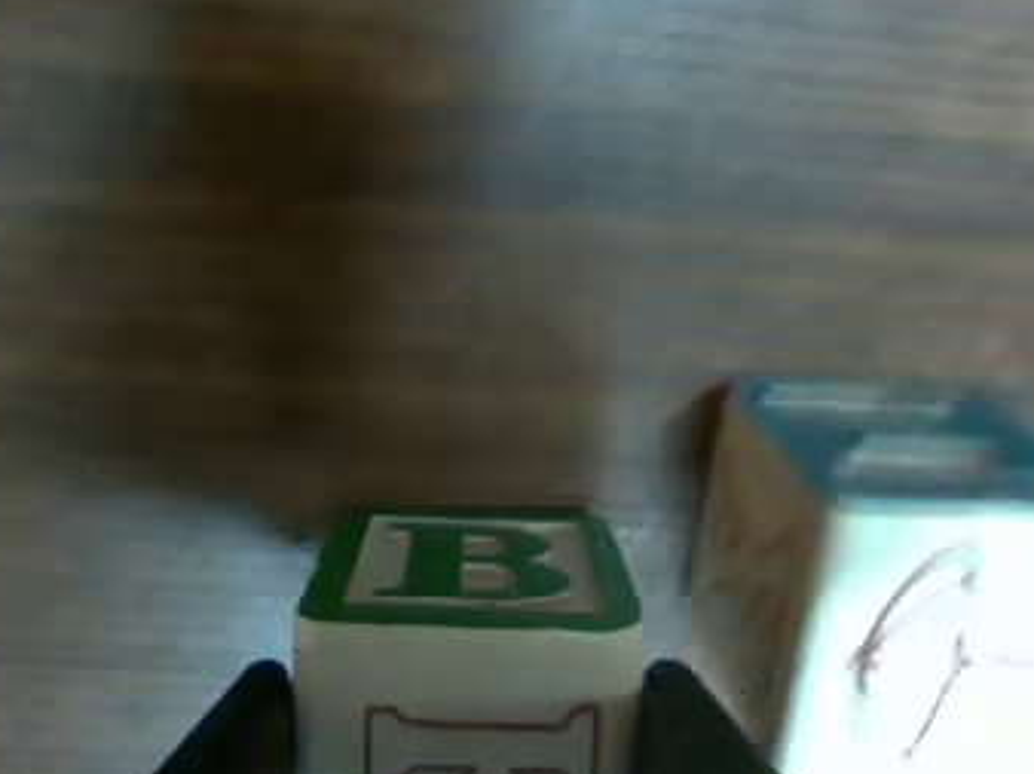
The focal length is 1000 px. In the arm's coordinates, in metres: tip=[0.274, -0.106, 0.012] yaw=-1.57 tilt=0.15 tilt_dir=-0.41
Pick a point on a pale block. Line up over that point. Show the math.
Pale block: at (469, 702)
Spot straight below the gripper: (441, 717)
Error right in the picture: about 0.001 m
Error up in the picture: about 0.009 m
Picture right, in the arm's axes = (cos(yaw), sin(yaw)) = (cos(-1.57), sin(-1.57)) = (0.001, -1.000)
Picture up, in the arm's axes = (-sin(yaw), cos(yaw)) = (1.000, 0.001)
Move = error right * picture right + error up * picture up = 0.001 * (0.001, -1.000) + 0.009 * (1.000, 0.001) = (0.009, -0.001) m
Target = tip + move = (0.274, -0.106) + (0.009, -0.001) = (0.283, -0.107) m
Length of the move = sqrt(0.009^2 + (-0.001)^2) = 0.009 m
Lined up already (within 0.02 m)? 0.009 < 0.02, so yes
